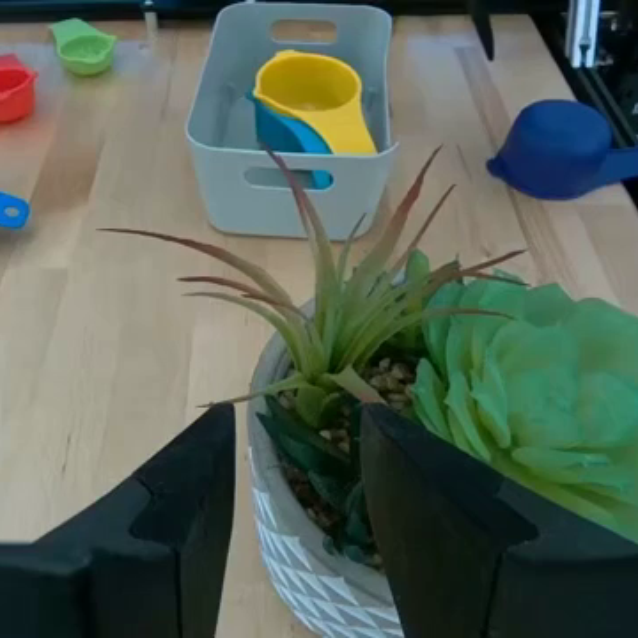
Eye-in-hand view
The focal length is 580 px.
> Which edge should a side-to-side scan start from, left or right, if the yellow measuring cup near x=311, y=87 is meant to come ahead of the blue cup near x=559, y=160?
Left
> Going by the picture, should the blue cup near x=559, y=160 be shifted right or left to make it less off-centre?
Left
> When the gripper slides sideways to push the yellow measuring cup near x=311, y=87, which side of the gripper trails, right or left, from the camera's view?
Left
